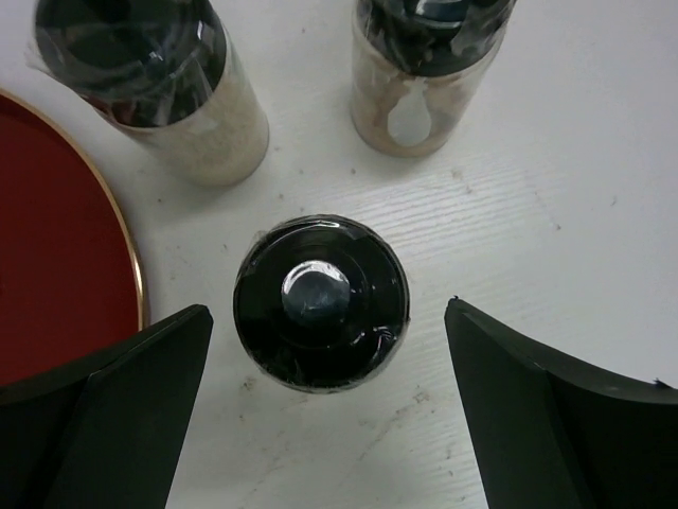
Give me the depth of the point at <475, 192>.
The range from the camera to the point at <475, 192> is 24.6 cm.
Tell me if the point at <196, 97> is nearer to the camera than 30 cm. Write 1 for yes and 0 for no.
1
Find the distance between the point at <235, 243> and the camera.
Looking through the camera, the point at <235, 243> is about 24.4 cm away.
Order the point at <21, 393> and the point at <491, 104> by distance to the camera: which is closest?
Depth-wise, of the point at <21, 393> and the point at <491, 104>, the nearer is the point at <21, 393>.
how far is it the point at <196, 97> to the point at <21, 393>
The actual distance between the point at <196, 97> and the point at <21, 393> is close to 11.9 cm.
